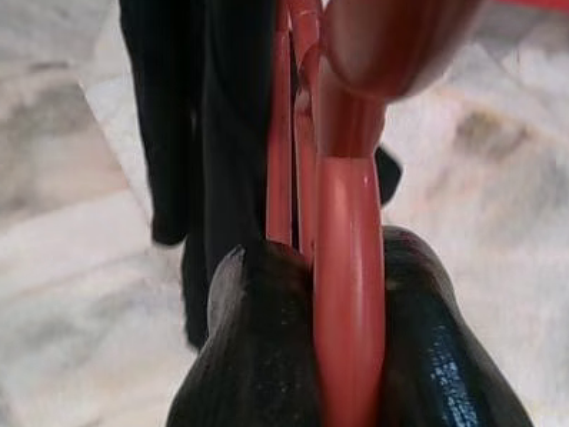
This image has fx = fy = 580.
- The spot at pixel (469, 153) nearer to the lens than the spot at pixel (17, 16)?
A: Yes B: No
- A
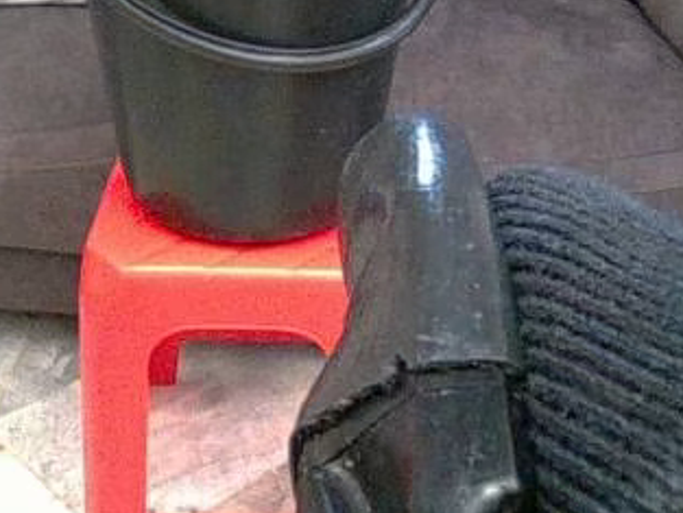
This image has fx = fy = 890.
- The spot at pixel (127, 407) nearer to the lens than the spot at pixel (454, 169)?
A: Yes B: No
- B
